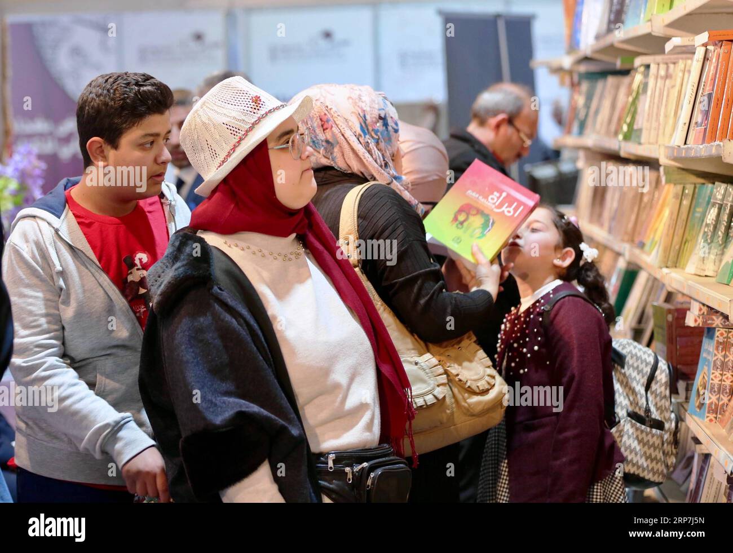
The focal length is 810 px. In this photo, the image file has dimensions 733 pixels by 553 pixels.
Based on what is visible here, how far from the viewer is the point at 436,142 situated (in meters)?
2.94

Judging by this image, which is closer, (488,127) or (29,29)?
(488,127)

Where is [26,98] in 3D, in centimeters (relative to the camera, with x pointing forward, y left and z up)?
(344, 145, 76)

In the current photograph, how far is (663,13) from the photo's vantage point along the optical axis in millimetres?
3068

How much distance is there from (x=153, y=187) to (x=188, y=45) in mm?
5733

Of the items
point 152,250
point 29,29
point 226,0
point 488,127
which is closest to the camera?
point 152,250

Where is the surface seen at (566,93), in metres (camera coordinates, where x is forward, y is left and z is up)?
(8.77, -2.17, 1.99)

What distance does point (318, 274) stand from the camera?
1.93 metres

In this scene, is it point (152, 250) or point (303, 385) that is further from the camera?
point (152, 250)

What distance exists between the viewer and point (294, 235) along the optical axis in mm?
1922

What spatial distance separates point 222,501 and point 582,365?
1.24 metres

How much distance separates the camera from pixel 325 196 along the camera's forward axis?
2.30m

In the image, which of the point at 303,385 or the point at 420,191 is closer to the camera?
the point at 303,385

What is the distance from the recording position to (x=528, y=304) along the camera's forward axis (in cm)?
273

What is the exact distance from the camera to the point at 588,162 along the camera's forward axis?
512 centimetres

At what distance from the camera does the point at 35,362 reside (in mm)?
1921

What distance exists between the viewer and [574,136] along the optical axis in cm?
523

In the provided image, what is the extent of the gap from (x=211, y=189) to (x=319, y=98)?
60 centimetres

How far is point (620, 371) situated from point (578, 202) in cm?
283

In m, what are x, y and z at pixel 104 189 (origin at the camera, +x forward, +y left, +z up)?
(2.10, 0.68, 0.23)

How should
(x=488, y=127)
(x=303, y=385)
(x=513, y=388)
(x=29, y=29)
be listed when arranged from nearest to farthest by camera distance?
(x=303, y=385), (x=513, y=388), (x=488, y=127), (x=29, y=29)

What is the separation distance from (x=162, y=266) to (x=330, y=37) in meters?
7.04

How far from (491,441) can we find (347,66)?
634 cm
